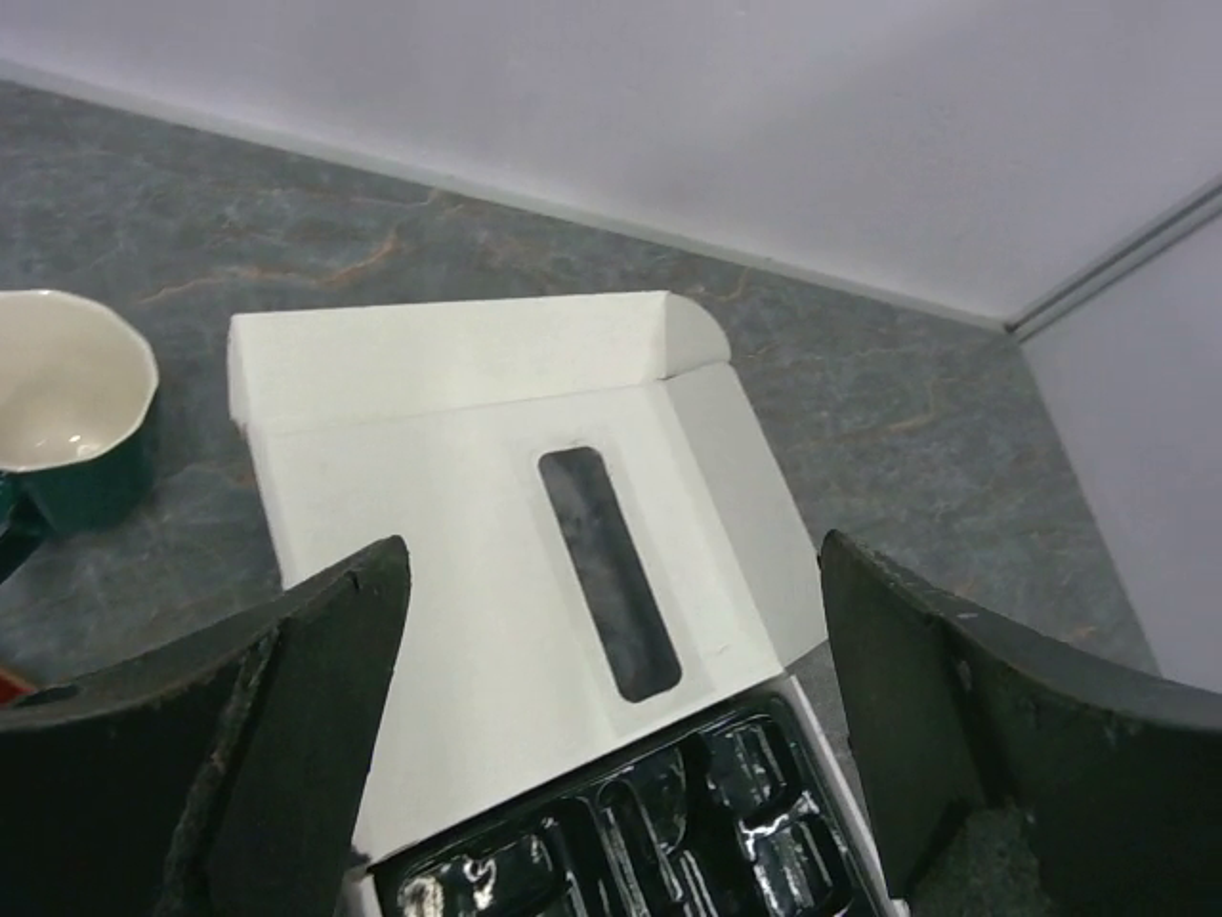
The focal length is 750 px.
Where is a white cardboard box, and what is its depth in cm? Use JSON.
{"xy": [405, 421], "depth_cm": 41.2}
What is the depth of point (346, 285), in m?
0.52
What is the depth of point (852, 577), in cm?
13.0
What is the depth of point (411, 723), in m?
0.35
